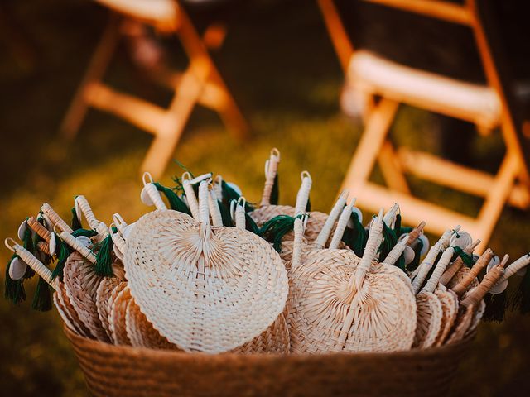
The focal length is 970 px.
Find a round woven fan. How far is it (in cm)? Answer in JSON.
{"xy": [204, 279], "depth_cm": 135.9}
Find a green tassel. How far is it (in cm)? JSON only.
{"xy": [13, 286], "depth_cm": 139.3}
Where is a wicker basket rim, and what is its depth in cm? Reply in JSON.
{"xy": [265, 356], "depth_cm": 119.2}
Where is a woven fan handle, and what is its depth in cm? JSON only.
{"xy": [368, 251], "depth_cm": 133.0}
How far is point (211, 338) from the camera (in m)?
1.32
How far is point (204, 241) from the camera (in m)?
1.36
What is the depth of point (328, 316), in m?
1.35
